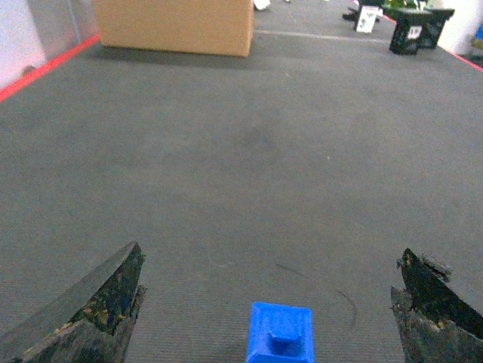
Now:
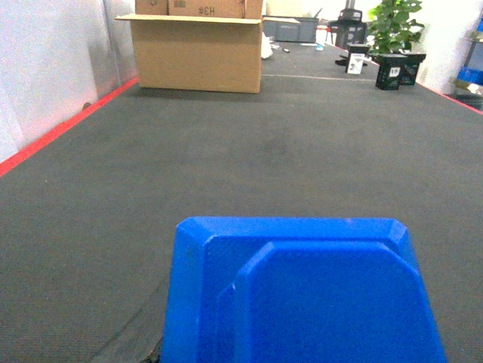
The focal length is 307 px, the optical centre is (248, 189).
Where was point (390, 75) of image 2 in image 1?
[409, 36]
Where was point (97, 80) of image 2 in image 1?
[42, 36]
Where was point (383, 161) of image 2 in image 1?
[398, 163]
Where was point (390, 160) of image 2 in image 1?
[408, 162]
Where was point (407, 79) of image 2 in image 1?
[427, 40]
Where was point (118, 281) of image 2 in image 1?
out of view
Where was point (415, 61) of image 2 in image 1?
[439, 19]
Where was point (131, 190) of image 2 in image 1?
[49, 212]
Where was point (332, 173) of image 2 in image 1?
[331, 183]
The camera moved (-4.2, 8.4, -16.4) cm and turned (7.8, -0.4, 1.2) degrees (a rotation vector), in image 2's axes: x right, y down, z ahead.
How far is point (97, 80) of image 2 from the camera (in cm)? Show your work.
Same point in image 1: (42, 36)
Lens distortion: small
Without the rotation = (42, 36) rotated by (-7.8, 0.4, -1.2) degrees = (54, 90)
Parallax in x = 54 - 97 = -43 px
Pixels from centre = 54 - 248 = -194 px
Depth = (focal length × move right - pixels from centre × move ahead) / parallax = (307 × (-4.2) - (-194) × (-16.4)) / (-43) = (-1289.4 - 3181.6) / (-43) = -4471 / (-43) = 104.0 cm
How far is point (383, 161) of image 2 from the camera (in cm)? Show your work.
Same point in image 1: (398, 163)
Lens distortion: small
Without the rotation = (398, 163) rotated by (-7.8, 0.4, -1.2) degrees = (400, 202)
Parallax in y = 202 - 161 = 41 px
Pixels from centre = 202 - 189 = 13 px
Depth = (focal length × move down - pixels from centre × move ahead) / parallax = (307 × 8.4 - 13 × (-16.4)) / 41 = (2578.8 - (-213.2)) / 41 = 2792 / 41 = 68.1 cm
